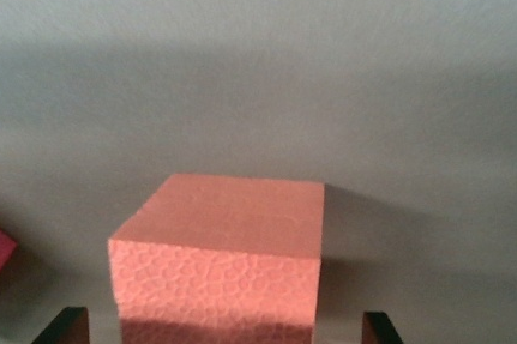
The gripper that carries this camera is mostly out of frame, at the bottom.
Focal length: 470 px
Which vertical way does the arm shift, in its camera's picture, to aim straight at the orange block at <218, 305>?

up

